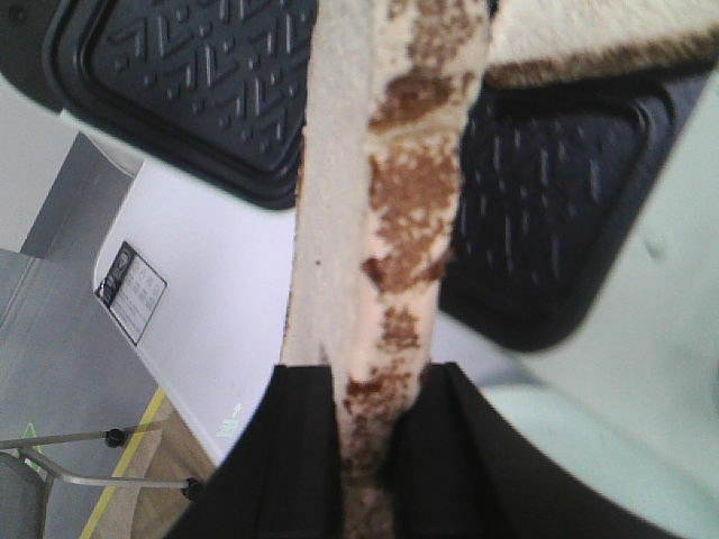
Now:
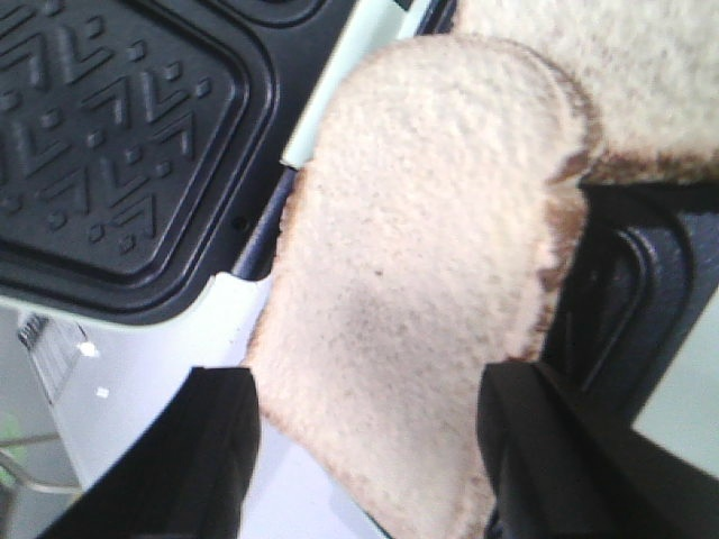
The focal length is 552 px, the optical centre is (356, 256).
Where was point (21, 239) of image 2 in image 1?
[201, 134]
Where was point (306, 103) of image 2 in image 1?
hidden
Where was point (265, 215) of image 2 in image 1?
hidden
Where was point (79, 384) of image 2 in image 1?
[161, 322]
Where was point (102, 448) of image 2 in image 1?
[189, 368]
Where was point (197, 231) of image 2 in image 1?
hidden
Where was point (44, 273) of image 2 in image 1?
[212, 162]
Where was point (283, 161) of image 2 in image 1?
hidden
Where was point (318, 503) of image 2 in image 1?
hidden
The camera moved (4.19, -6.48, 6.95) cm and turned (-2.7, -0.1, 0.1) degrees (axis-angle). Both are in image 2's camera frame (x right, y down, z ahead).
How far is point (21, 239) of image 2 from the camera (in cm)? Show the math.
In image 1: (201, 134)
Lens distortion: small
With the camera's turn undone = (201, 134) rotated by (2.7, 0.1, -0.1) degrees = (200, 107)
Shift in x = 200 − 21 = 179 px
Pixels from centre = 200 − 356 = -156 px
Depth = (focal length × move right − pixels from centre × move ahead) ÷ shift = (552 × 4.19 − (-156) × 6.95) ÷ 179 = (2312.88 − (-1084.2)) ÷ 179 = 3397.08 ÷ 179 = 19.0 cm
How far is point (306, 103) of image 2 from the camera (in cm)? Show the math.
In image 1: hidden, so can't triangulate
Depth by eye ≈ 22.6 cm
